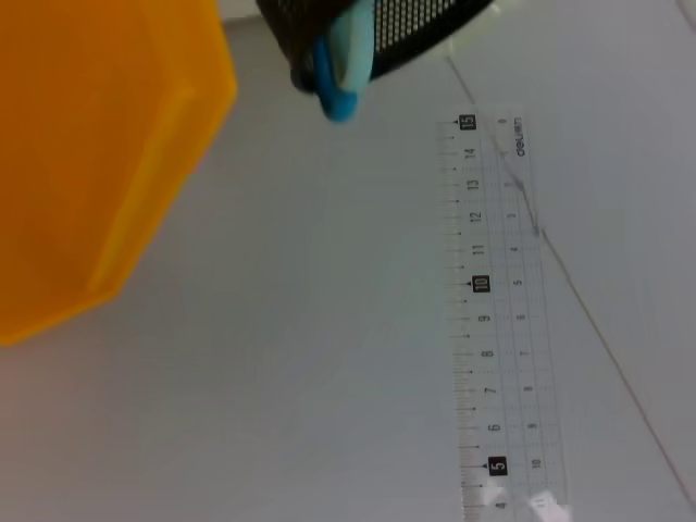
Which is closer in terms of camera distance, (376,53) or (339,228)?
(376,53)

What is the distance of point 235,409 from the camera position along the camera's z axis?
339 millimetres

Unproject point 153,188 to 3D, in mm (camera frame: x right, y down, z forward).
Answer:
(-54, -20, 176)

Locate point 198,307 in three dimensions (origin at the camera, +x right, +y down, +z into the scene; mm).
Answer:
(-81, 23, 341)

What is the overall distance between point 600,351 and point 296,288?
25.8 centimetres

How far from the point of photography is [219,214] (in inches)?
14.05

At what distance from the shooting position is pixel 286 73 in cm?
41.0

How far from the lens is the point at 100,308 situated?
31.7cm

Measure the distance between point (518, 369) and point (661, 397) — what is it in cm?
15.6

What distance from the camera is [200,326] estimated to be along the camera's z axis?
339 millimetres

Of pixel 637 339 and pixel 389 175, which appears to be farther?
pixel 637 339

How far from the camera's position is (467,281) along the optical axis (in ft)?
1.455

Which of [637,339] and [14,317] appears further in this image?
[637,339]

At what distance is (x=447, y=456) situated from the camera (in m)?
0.400

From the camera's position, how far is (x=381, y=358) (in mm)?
390

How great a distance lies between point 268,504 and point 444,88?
313 mm

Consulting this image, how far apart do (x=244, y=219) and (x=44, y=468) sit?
155 millimetres
